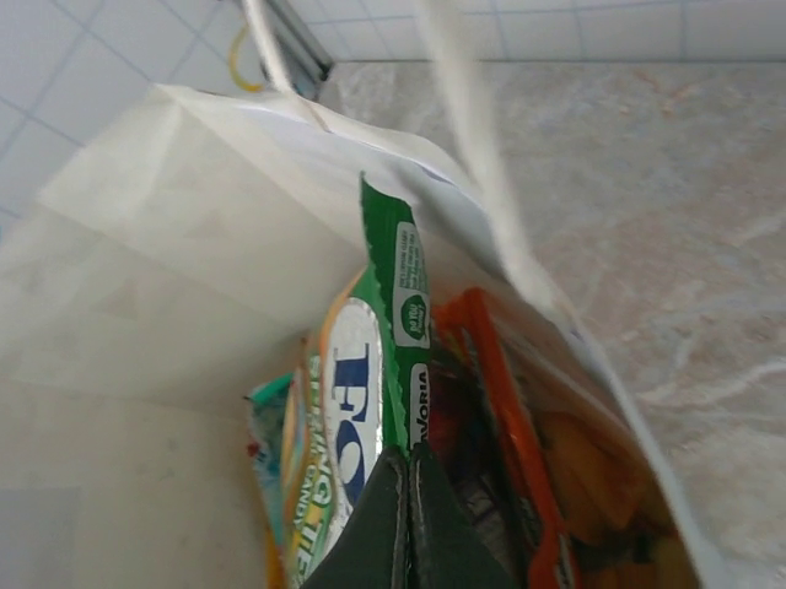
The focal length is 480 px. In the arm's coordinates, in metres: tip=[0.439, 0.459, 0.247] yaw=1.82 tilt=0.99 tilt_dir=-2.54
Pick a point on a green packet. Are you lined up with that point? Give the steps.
Green packet: pixel (359, 392)
Going straight down, the gripper lands at: (591, 506)
Gap right in the picture: about -0.015 m
Gap up in the picture: about 0.018 m
Picture right, in the arm's axes = (cos(yaw), sin(yaw)) = (cos(1.82), sin(1.82)) = (-0.247, 0.969)
Picture up, in the arm's axes = (-sin(yaw), cos(yaw)) = (-0.969, -0.247)
Move = gap right * picture right + gap up * picture up = -0.015 * (-0.247, 0.969) + 0.018 * (-0.969, -0.247) = (-0.014, -0.019) m
New position = tip + move = (0.439, 0.459) + (-0.014, -0.019) = (0.425, 0.440) m
Distance to move = sqrt((-0.014)^2 + (-0.019)^2) = 0.024 m
Lined up (within 0.02 m)? 0.024 >= 0.02, so no
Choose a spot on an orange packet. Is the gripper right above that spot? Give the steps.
Orange packet: pixel (464, 325)
Going straight down, the gripper lands at: (591, 506)
Gap right in the picture: about -0.012 m
Gap up in the picture: about 0.058 m
Picture right, in the arm's axes = (cos(yaw), sin(yaw)) = (cos(1.82), sin(1.82)) = (-0.247, 0.969)
Picture up, in the arm's axes = (-sin(yaw), cos(yaw)) = (-0.969, -0.247)
Move = gap right * picture right + gap up * picture up = -0.012 * (-0.247, 0.969) + 0.058 * (-0.969, -0.247) = (-0.053, -0.026) m
New position = tip + move = (0.439, 0.459) + (-0.053, -0.026) = (0.386, 0.433) m
Distance to move = sqrt((-0.053)^2 + (-0.026)^2) = 0.059 m
Lined up (within 0.02 m)? 0.059 >= 0.02, so no
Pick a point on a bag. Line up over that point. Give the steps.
Bag: pixel (138, 405)
Going straight down, the gripper lands at: (591, 506)
Gap right in the picture: about -0.156 m
Gap up in the picture: about 0.038 m
Picture right, in the arm's axes = (cos(yaw), sin(yaw)) = (cos(1.82), sin(1.82)) = (-0.247, 0.969)
Picture up, in the arm's axes = (-sin(yaw), cos(yaw)) = (-0.969, -0.247)
Move = gap right * picture right + gap up * picture up = -0.156 * (-0.247, 0.969) + 0.038 * (-0.969, -0.247) = (0.002, -0.161) m
New position = tip + move = (0.439, 0.459) + (0.002, -0.161) = (0.441, 0.298) m
Distance to move = sqrt(0.002^2 + (-0.161)^2) = 0.161 m
Lined up to begin with (within 0.02 m)? 0.161 >= 0.02, so no
